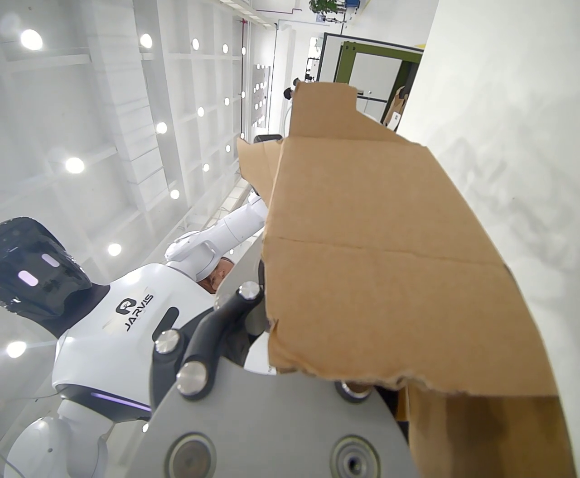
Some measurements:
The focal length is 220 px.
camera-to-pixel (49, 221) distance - 3223 mm.
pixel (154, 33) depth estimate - 3931 mm.
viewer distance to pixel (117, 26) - 3279 mm.
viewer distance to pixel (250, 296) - 81 mm.
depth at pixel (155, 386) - 62 mm.
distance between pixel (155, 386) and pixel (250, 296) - 39 mm.
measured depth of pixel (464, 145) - 303 mm.
